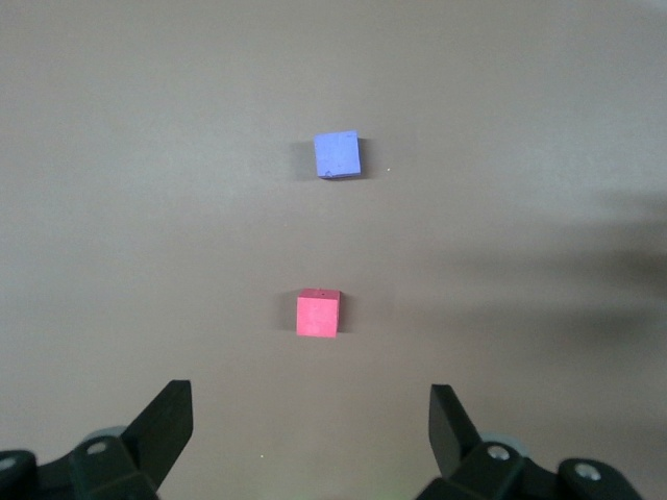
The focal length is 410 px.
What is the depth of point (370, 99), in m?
0.612
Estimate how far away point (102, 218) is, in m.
0.658
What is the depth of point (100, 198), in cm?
65.4
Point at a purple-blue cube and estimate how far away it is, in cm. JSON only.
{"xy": [337, 148], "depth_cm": 56.6}
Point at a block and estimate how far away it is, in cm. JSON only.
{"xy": [318, 304], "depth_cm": 59.7}
